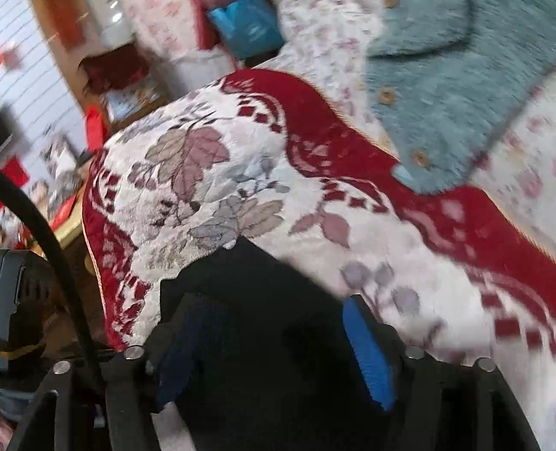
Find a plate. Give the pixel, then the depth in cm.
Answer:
Not in frame.
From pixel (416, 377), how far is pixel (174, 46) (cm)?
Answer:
156.0
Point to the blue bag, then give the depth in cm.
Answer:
(245, 26), 70.6 centimeters
